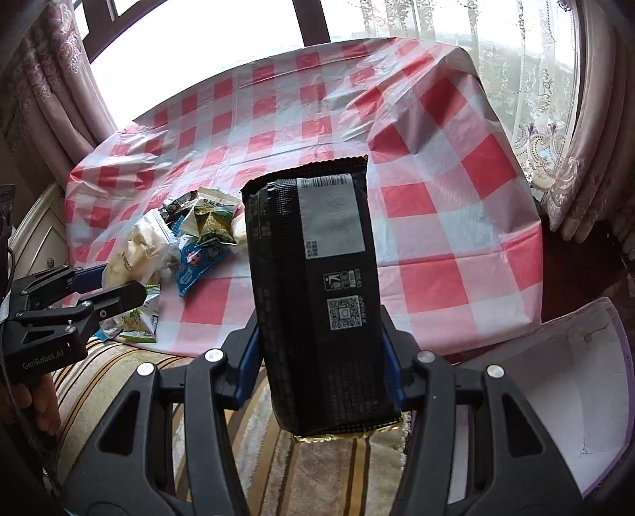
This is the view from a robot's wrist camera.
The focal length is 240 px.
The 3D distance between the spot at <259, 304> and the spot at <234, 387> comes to 4 cm.
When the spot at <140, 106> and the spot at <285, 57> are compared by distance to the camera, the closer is the spot at <285, 57>.
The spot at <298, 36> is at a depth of 55 cm.
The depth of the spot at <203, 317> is 22 cm.
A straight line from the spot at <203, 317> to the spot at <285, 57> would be 59 cm long.
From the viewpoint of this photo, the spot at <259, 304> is 10 cm away.
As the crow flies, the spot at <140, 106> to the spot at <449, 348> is 112 cm.
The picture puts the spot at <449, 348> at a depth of 16 cm.
